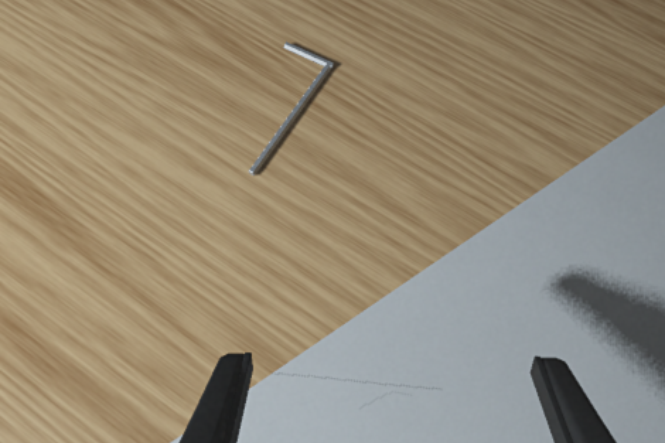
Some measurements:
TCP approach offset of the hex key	6.1 inches.
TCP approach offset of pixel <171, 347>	2.3 inches.
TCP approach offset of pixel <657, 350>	2.5 inches.
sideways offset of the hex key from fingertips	Left 1.5 inches.
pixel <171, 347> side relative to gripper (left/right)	Left.
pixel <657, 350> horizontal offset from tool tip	Right 4.5 inches.
